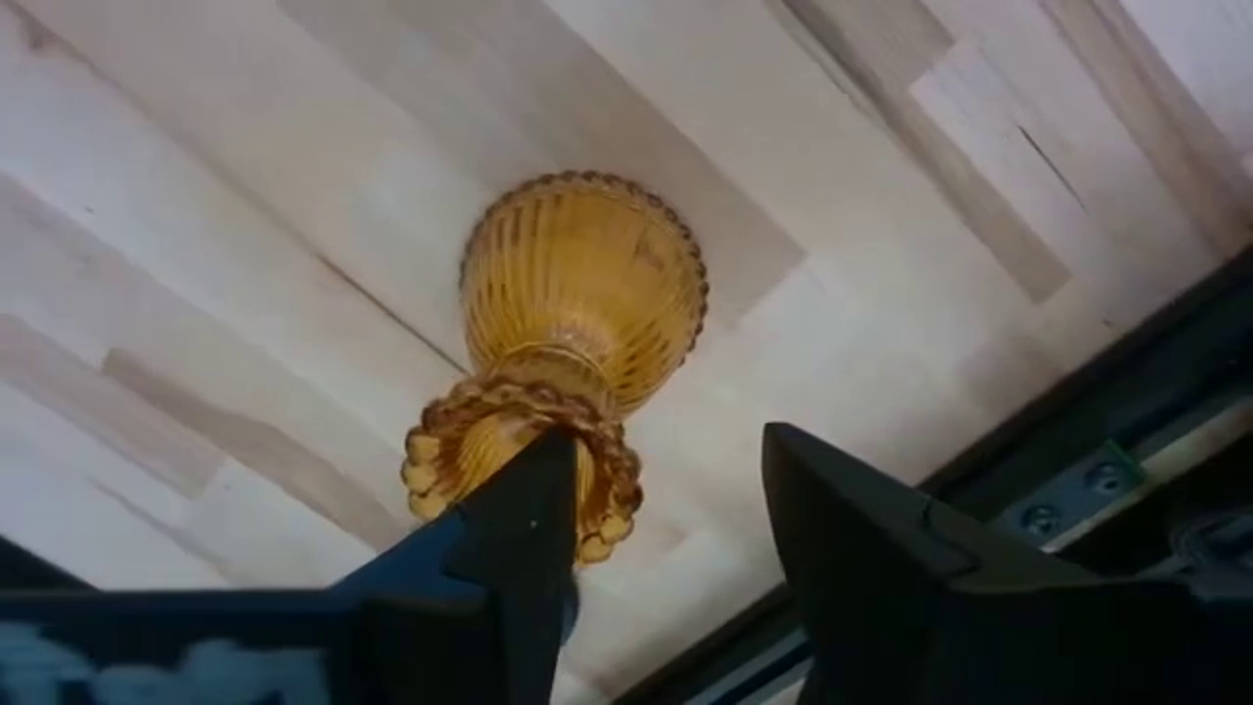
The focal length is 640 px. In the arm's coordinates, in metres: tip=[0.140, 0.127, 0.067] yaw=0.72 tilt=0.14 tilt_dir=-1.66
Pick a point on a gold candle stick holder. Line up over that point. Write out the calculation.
Gold candle stick holder: at (584, 290)
Going straight down, the gripper lands at: (688, 333)
Error right in the image ≈ -0.024 m
Error up in the image ≈ 0.014 m
Image right, in the arm's axes = (cos(yaw), sin(yaw)) = (cos(0.72), sin(0.72)) = (0.752, 0.659)
Image up, in the arm's axes = (-sin(yaw), cos(yaw)) = (-0.659, 0.752)
Move = error right × image right + error up × image up = -0.024 × (0.752, 0.659) + 0.014 × (-0.659, 0.752) = (-0.027, -0.005) m
New position = tip + move = (0.140, 0.127) + (-0.027, -0.005) = (0.113, 0.122) m
Length of the move = √((-0.027)² + (-0.005)²) = 0.027 m
Lined up before moving (within 0.02 m)? 0.027 ≥ 0.02, so no
